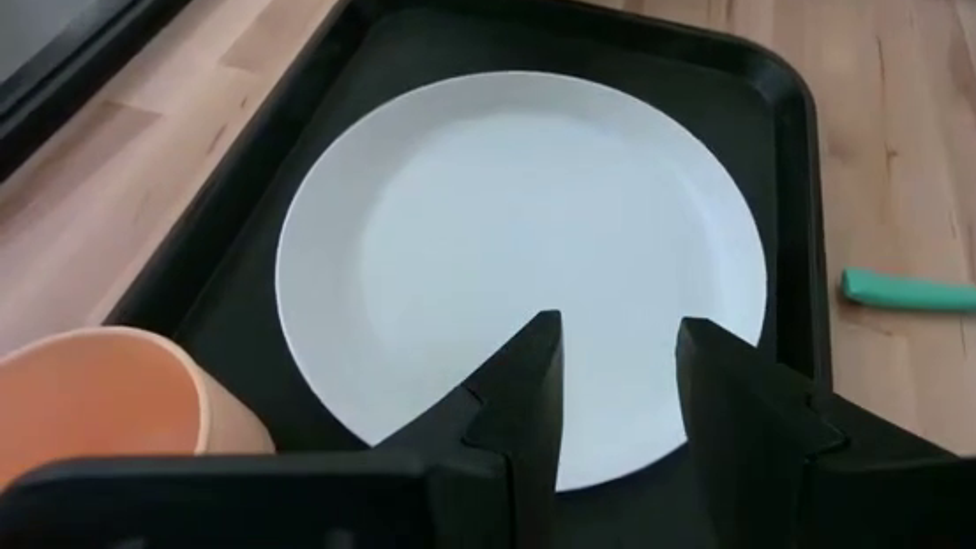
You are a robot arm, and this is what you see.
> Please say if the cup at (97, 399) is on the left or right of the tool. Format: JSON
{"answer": "left"}
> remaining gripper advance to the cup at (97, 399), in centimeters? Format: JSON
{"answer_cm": 7.9}
